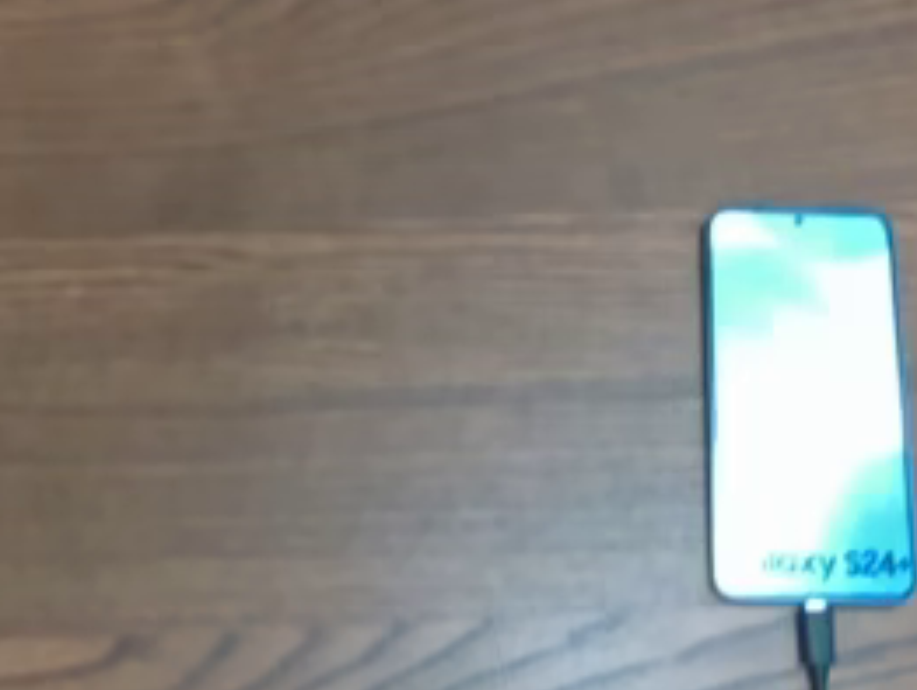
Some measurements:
How long is the phone at <799, 260> at its longest point? Roughly is fine. Say it as you would aloud. -> Sixteen centimetres.
how wide the phone at <799, 260> is? Roughly is fine. Say it as you would aloud. -> Eight centimetres.
Tell me how far into the scene the phone at <799, 260> sits, measured from the camera. Roughly is fine. Say it as you would aloud. -> Forty-five centimetres.
